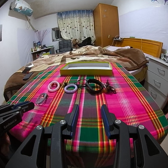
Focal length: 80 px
The real-world distance between the brown blanket at (x=90, y=54) and the point at (x=141, y=94) is approximately 115.3 cm.
Of the brown blanket at (x=90, y=54) and the point at (x=87, y=23), the one nearer the lens is the brown blanket at (x=90, y=54).
The range from the camera to the point at (x=111, y=100) is 22.7 cm.
The point at (x=123, y=100) and the point at (x=73, y=150) are 19.6 cm apart.
